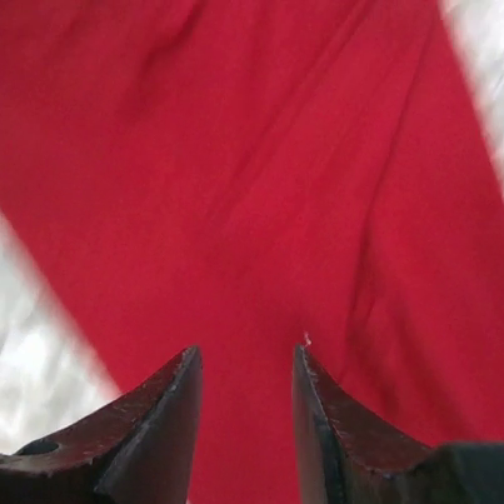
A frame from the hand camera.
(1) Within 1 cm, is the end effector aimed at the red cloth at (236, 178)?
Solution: no
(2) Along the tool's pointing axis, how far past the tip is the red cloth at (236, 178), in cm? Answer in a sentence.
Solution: The forward offset of the red cloth at (236, 178) from the gripper's fingertips along the approach axis is 11.9 cm.
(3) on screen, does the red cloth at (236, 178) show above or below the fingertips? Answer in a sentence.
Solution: In the camera image, the red cloth at (236, 178) is above the fingertips.
